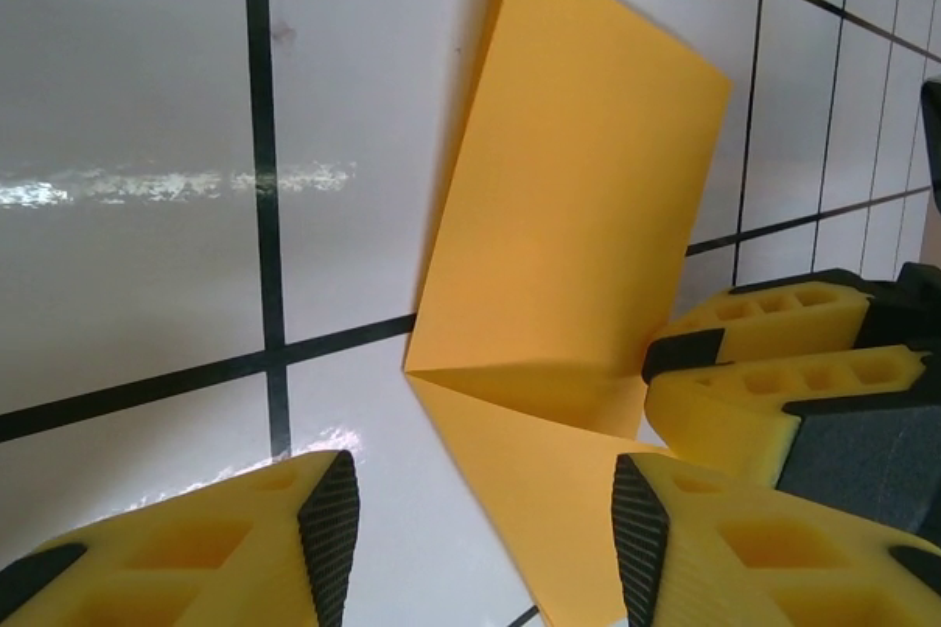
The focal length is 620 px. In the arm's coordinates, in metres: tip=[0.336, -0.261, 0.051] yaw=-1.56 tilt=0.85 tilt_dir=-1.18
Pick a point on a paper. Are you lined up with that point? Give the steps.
Paper: at (594, 114)
Going straight down, the gripper lands at: (334, 404)
Offset right in the picture ≈ 0.080 m
Offset up in the picture ≈ 0.058 m
Picture right, in the arm's axes = (cos(yaw), sin(yaw)) = (cos(-1.56), sin(-1.56)) = (0.011, -1.000)
Picture up, in the arm's axes = (-sin(yaw), cos(yaw)) = (1.000, 0.011)
Move = offset right · picture right + offset up · picture up = 0.080 · (0.011, -1.000) + 0.058 · (1.000, 0.011) = (0.059, -0.079) m
New position = tip + move = (0.336, -0.261) + (0.059, -0.079) = (0.395, -0.340) m
Length of the move = √(0.059² + (-0.079)²) = 0.099 m
Lined up (within 0.02 m)? 0.099 ≥ 0.02, so no
